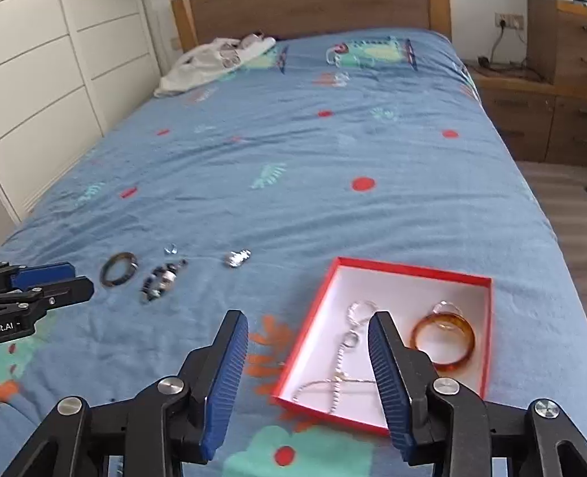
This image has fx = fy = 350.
Operator: Find the depth of the silver charm located at column 238, row 259. Give it in millimeters. Just the number.
Robot: 533
Operator: What distance separates the wooden dresser located at column 577, row 83 from the point at column 338, row 10? Give it in millimeters. Just the number.
Robot: 1258
Operator: Depth reading at the red-rimmed white box located at column 489, row 297? Give it in millimeters. Just the number.
Robot: 353
Operator: Can you measure the red-rimmed white box located at column 489, row 297 to the point at column 226, row 16? Give it in millimeters. Just the number.
Robot: 1973
Operator: Verify: the wooden dresser located at column 577, row 83 has smaller depth from the camera than the point at column 543, row 132.
Robot: yes
Operator: Give the depth of the point at column 340, row 450 relative to the camera. Give it in millimeters. Just the number.
Robot: 294
Operator: how about the point at column 419, row 150, is it farther than 1000 mm from the camera
Robot: no
Operator: what's the real distance the point at column 139, row 116 to the silver charm located at column 238, row 259
Give it in millimeters. Just the number.
Robot: 1143
